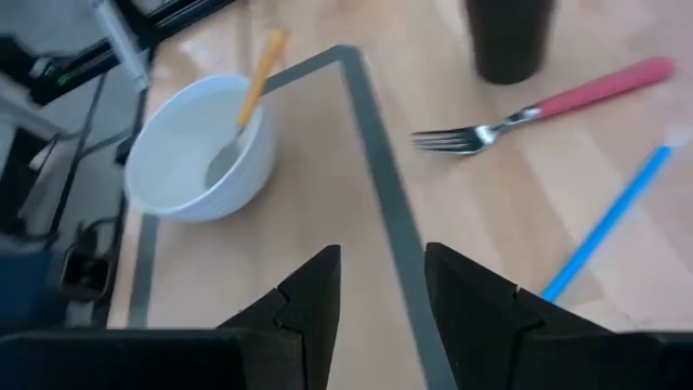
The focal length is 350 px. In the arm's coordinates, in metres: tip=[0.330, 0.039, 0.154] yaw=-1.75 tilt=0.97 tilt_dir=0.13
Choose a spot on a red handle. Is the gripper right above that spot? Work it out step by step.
Red handle: at (653, 69)
Spot straight below the gripper: (458, 337)
Gap right in the image ~ 0.168 m
Gap up in the image ~ 0.174 m
Image right, in the arm's axes = (cos(yaw), sin(yaw)) = (cos(-1.75), sin(-1.75)) = (-0.178, -0.984)
Image up, in the arm's axes = (-sin(yaw), cos(yaw)) = (0.984, -0.178)
Move = gap right * image right + gap up * image up = 0.168 * (-0.178, -0.984) + 0.174 * (0.984, -0.178) = (0.141, -0.196) m
Goal = tip + move = (0.330, 0.039) + (0.141, -0.196) = (0.471, -0.157) m
Length of the move = sqrt(0.141**2 + (-0.196)**2) = 0.241 m
Lined up (within 0.02 m)? 0.241 >= 0.02, so no
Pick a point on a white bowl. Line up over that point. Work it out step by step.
White bowl: at (186, 134)
Spot straight below the gripper: (458, 337)
Gap right in the image ~ -0.243 m
Gap up in the image ~ 0.209 m
Image right, in the arm's axes = (cos(yaw), sin(yaw)) = (cos(-1.75), sin(-1.75)) = (-0.178, -0.984)
Image up, in the arm's axes = (-sin(yaw), cos(yaw)) = (0.984, -0.178)
Move = gap right * image right + gap up * image up = -0.243 * (-0.178, -0.984) + 0.209 * (0.984, -0.178) = (0.249, 0.202) m
Goal = tip + move = (0.330, 0.039) + (0.249, 0.202) = (0.579, 0.241) m
Length of the move = sqrt(0.249**2 + 0.202**2) = 0.321 m
Already lined up (within 0.02 m)? 0.321 >= 0.02, so no
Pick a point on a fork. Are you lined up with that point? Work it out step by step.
Fork: at (470, 140)
Spot straight below the gripper: (458, 337)
Gap right in the image ~ 0.034 m
Gap up in the image ~ 0.148 m
Image right, in the arm's axes = (cos(yaw), sin(yaw)) = (cos(-1.75), sin(-1.75)) = (-0.178, -0.984)
Image up, in the arm's axes = (-sin(yaw), cos(yaw)) = (0.984, -0.178)
Move = gap right * image right + gap up * image up = 0.034 * (-0.178, -0.984) + 0.148 * (0.984, -0.178) = (0.140, -0.060) m
Goal = tip + move = (0.330, 0.039) + (0.140, -0.060) = (0.470, -0.021) m
Length of the move = sqrt(0.140**2 + (-0.060)**2) = 0.152 m
Lined up (within 0.02 m)? 0.152 >= 0.02, so no
